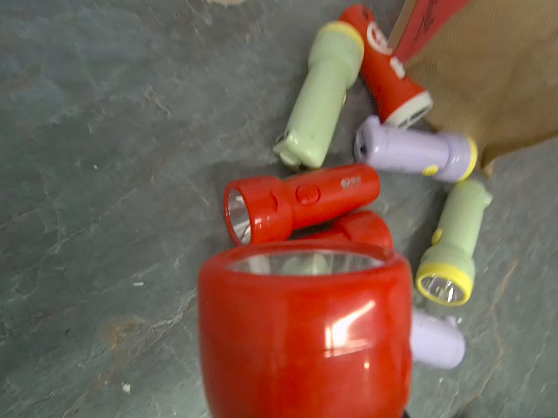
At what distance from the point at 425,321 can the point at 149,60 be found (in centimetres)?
27.2

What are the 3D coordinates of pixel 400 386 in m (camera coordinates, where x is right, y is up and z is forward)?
(0.025, -0.034, 0.064)

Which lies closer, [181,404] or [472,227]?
[181,404]

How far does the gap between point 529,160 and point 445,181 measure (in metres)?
0.215

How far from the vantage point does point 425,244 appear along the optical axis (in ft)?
1.012

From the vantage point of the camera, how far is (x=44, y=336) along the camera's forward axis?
18.4 cm

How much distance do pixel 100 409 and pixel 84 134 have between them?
148 millimetres

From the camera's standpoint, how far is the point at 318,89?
260 millimetres

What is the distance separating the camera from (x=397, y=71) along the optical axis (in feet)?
0.972

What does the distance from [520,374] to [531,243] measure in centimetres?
15.1

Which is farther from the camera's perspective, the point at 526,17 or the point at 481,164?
the point at 481,164

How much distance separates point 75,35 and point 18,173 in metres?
0.093

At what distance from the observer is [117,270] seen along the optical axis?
20.4 centimetres

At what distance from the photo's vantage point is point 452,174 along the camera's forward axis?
30.6 centimetres

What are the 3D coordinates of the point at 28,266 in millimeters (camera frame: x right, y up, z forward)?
(-131, -29, 189)

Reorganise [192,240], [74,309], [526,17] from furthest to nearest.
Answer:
[526,17], [192,240], [74,309]

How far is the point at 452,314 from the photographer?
0.300m

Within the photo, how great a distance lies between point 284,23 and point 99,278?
0.813 feet

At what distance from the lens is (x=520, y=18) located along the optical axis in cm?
26.1

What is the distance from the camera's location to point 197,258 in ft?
0.731

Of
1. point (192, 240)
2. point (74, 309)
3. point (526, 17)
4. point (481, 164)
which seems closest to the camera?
point (74, 309)

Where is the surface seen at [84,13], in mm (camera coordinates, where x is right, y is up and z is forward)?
(-127, 121, 235)

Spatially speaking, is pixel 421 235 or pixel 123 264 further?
pixel 421 235
